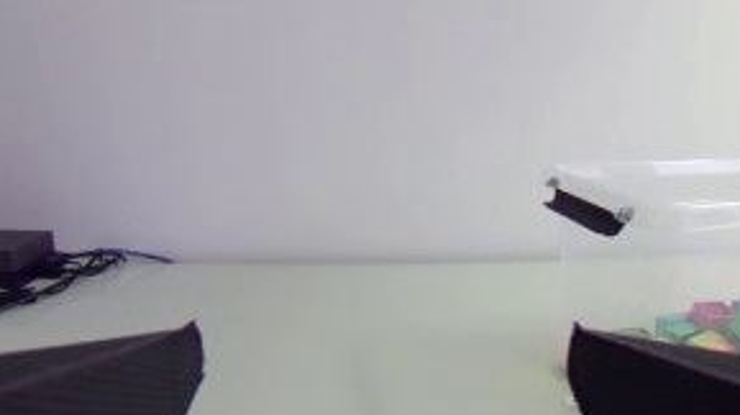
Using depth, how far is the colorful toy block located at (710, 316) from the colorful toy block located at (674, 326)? about 3.3 cm
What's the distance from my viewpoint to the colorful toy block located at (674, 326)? about 35.0 cm
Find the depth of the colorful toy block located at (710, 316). about 35.5 cm
